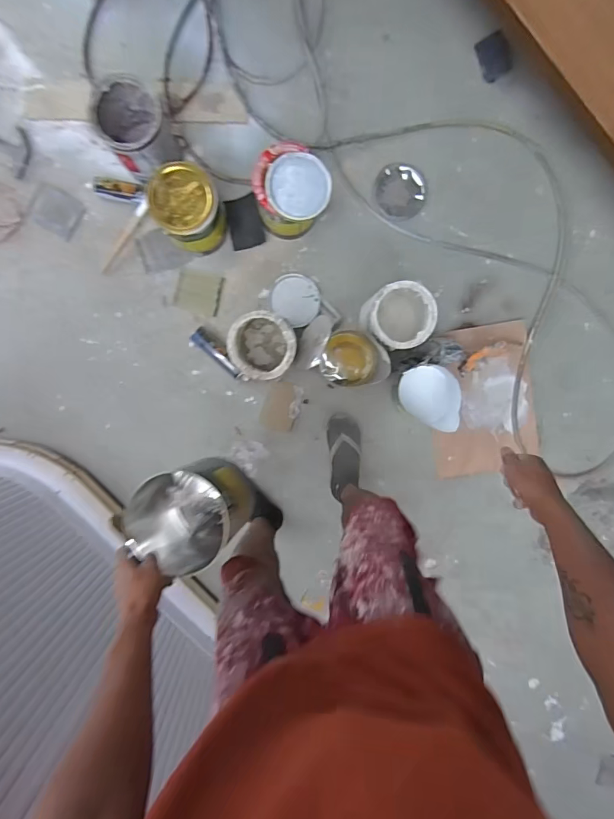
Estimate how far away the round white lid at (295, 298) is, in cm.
120.1
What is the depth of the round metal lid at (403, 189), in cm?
119.9
